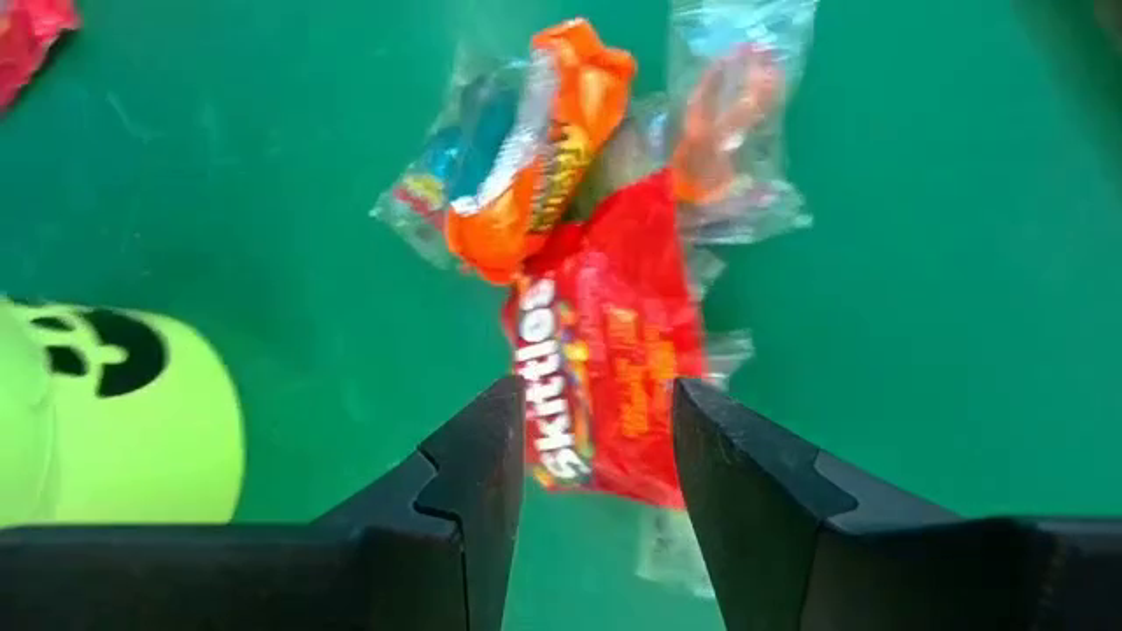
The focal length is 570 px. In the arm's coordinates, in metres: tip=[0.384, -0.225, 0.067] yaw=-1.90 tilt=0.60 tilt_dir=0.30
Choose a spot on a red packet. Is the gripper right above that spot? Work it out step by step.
Red packet: at (602, 318)
Going straight down, the gripper lands at: (656, 402)
Gap right in the image ≈ -0.015 m
Gap up in the image ≈ 0.022 m
Image right, in the arm's axes = (cos(yaw), sin(yaw)) = (cos(-1.90), sin(-1.90)) = (-0.323, -0.946)
Image up, in the arm's axes = (-sin(yaw), cos(yaw)) = (0.946, -0.323)
Move = gap right × image right + gap up × image up = -0.015 × (-0.323, -0.946) + 0.022 × (0.946, -0.323) = (0.026, 0.007) m
Goal = tip + move = (0.384, -0.225) + (0.026, 0.007) = (0.410, -0.218) m
Distance to move = √(0.026² + 0.007²) = 0.027 m
Lined up (within 0.02 m)? 0.027 ≥ 0.02, so no
